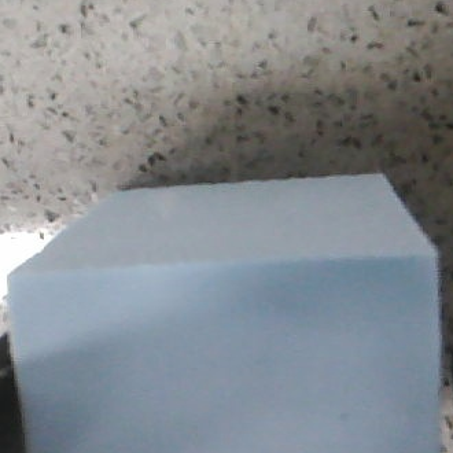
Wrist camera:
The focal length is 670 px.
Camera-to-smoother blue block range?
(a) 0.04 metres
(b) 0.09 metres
b
